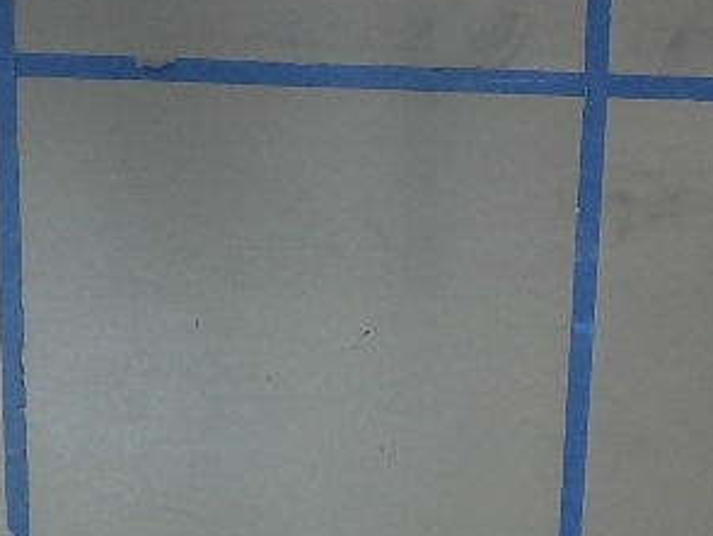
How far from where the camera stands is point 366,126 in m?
0.469

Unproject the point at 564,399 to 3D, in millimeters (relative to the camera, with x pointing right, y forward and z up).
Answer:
(90, 482, -58)

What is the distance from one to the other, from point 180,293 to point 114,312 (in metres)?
0.030

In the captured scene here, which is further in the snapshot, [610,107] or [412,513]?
[412,513]

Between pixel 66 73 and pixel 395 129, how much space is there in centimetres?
13.8

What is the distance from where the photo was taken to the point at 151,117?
48.2 centimetres

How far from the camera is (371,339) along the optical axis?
1.604ft

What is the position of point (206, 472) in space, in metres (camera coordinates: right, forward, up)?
(-0.065, 0.513, -0.090)

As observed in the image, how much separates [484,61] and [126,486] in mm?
245

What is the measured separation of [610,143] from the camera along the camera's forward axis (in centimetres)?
45.5

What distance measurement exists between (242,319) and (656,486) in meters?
0.194

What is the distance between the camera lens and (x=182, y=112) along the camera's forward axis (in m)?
0.479

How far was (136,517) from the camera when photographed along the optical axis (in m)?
0.523

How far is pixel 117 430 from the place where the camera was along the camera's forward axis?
0.515m

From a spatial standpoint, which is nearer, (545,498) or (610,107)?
(610,107)

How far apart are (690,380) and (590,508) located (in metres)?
0.073

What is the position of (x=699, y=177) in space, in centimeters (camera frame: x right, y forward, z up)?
(14.3, 45.2, 3.8)

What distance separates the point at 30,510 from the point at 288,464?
0.118 m

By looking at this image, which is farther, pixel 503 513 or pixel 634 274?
pixel 503 513

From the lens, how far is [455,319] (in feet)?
1.579

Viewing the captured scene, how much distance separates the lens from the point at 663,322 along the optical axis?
0.468 metres
